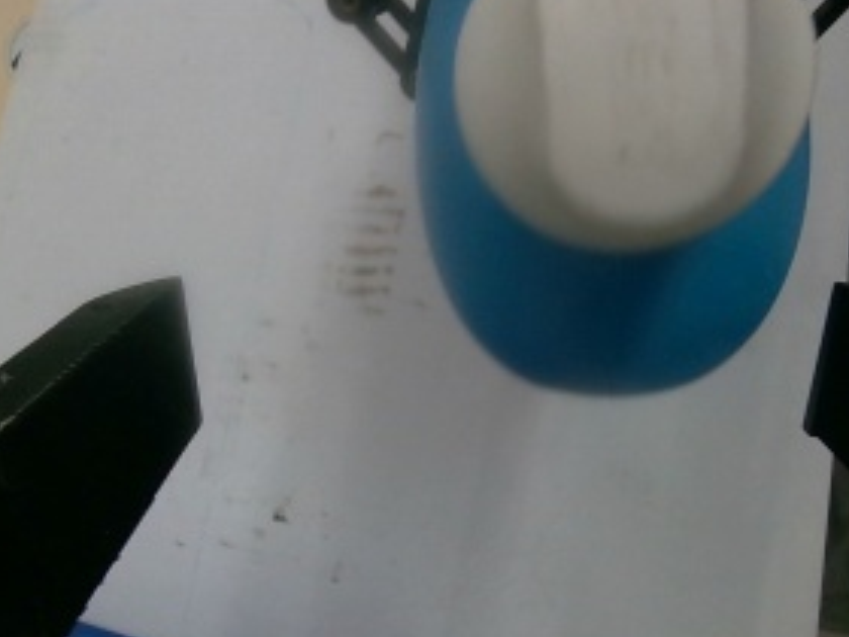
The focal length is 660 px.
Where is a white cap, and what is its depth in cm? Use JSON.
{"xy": [635, 47], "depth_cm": 5.7}
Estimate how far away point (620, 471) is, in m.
0.314
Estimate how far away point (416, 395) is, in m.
0.338
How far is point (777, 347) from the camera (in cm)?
31.3
